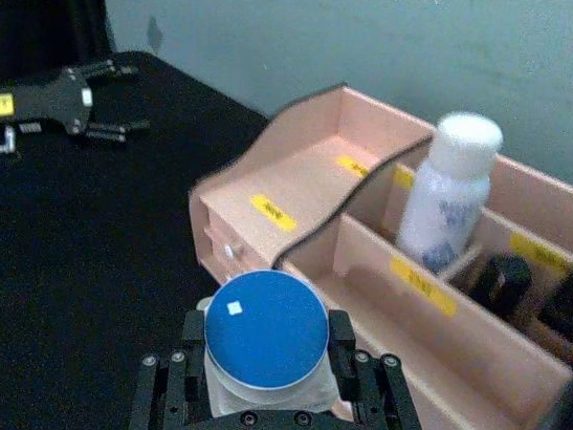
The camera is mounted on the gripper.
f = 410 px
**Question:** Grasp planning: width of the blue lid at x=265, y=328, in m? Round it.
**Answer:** 0.04 m

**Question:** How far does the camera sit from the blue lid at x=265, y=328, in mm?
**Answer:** 150 mm

